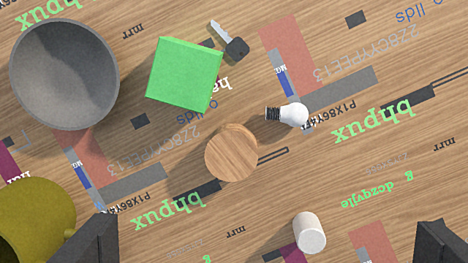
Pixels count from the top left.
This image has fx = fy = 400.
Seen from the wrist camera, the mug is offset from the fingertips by 0.19 m to the left.
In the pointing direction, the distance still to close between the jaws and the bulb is 0.23 m.
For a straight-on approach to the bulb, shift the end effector 0.03 m to the right and 0.01 m up.
